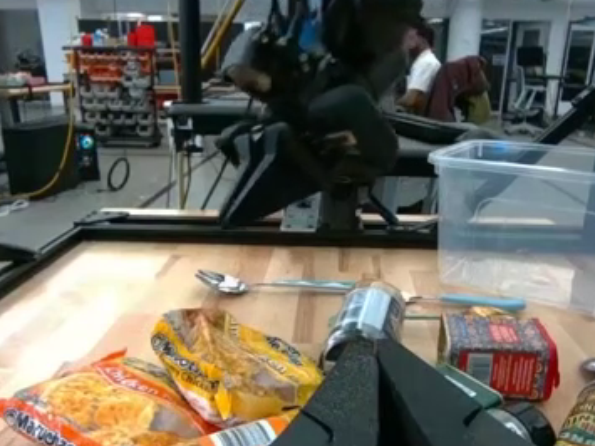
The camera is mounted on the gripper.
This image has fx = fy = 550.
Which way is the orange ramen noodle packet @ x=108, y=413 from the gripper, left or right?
Left, I think.
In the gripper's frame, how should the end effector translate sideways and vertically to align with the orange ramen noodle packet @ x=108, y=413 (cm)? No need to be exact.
It's 14 cm left and 14 cm down.
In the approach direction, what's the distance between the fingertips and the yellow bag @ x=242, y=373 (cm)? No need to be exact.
The yellow bag @ x=242, y=373 is 21 cm ahead.
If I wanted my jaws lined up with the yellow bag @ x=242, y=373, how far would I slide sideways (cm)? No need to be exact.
Approximately 6 cm left.
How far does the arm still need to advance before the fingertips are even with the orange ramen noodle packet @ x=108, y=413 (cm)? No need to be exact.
18 cm along the approach axis.
